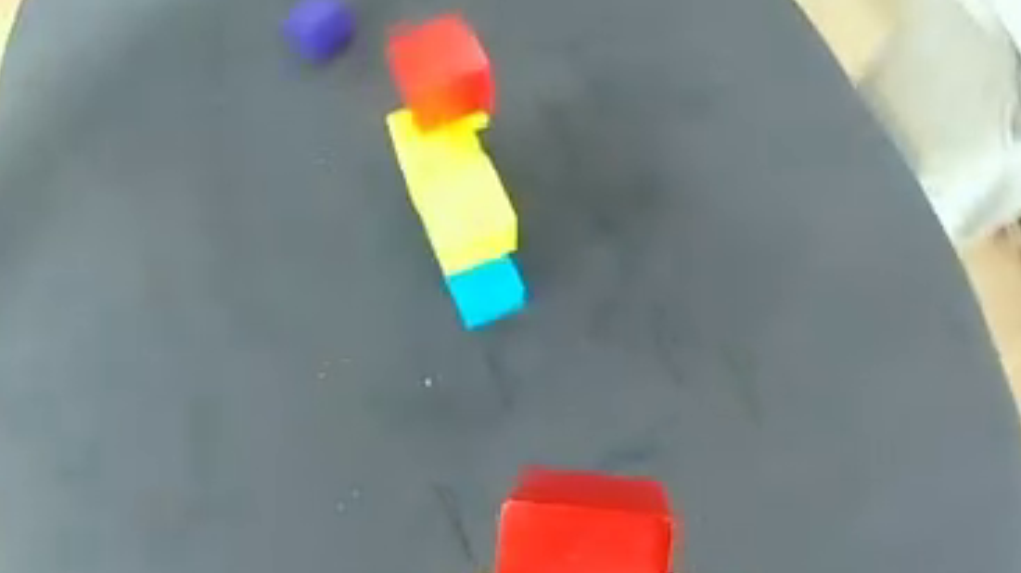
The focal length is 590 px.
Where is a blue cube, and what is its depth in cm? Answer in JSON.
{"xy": [488, 293], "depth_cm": 26.0}
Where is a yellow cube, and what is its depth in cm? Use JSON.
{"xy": [463, 210], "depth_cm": 20.2}
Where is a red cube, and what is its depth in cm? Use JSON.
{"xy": [582, 538], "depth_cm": 9.3}
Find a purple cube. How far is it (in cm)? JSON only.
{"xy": [321, 23], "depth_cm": 28.1}
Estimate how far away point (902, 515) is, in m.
0.292
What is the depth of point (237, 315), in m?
0.269
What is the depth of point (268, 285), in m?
0.275
